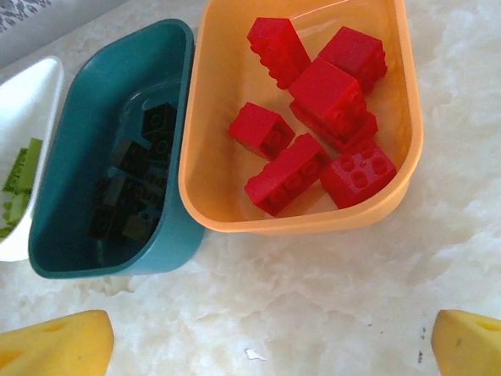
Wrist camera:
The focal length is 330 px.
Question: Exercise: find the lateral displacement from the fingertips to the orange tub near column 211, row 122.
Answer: 4.9 centimeters to the left

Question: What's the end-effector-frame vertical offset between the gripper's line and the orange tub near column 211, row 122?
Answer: 1.1 centimeters up

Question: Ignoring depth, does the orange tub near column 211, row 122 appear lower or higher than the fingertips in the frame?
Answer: higher

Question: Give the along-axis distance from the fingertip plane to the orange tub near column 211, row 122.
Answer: 21.0 centimeters

